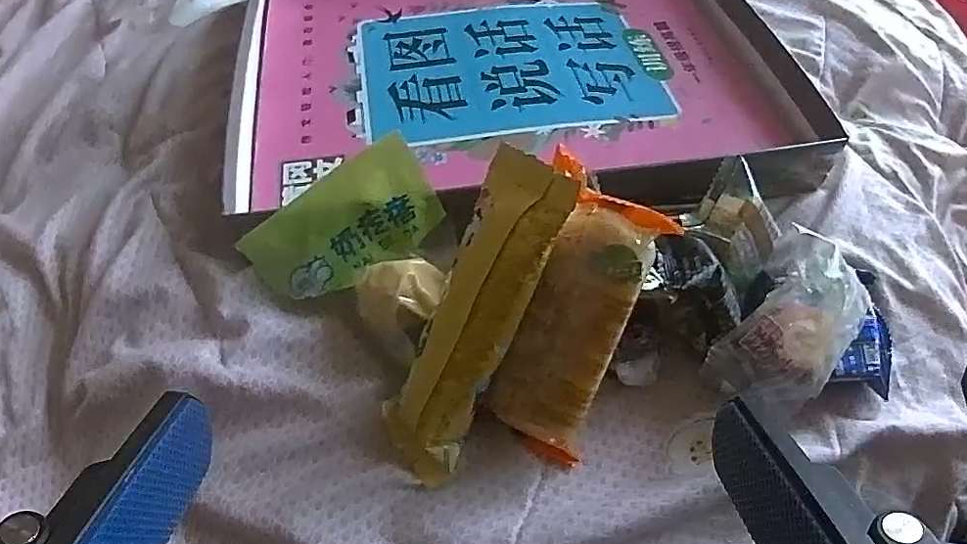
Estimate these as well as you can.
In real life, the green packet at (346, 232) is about 7.7 cm long.
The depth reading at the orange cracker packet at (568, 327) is 19.3 cm.
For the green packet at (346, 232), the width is 4.0 cm.
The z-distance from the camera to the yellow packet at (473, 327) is 19.3 cm.
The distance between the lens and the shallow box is 34.3 cm.
